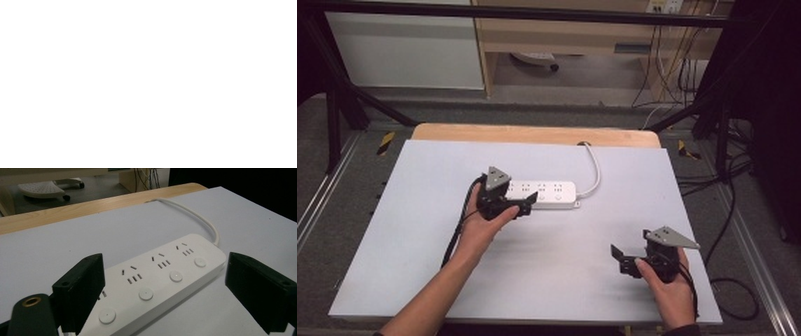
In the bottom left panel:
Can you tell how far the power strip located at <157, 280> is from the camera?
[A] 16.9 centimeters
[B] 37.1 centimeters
[A] 16.9 centimeters
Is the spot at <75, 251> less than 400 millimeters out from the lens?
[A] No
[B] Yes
[B] Yes
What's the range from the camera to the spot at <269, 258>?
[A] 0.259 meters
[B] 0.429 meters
[A] 0.259 meters
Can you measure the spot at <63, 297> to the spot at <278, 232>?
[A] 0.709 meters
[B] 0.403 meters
[B] 0.403 meters
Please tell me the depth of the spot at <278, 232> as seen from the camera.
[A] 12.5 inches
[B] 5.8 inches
[A] 12.5 inches
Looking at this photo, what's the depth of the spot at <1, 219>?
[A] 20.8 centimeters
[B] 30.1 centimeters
[B] 30.1 centimeters
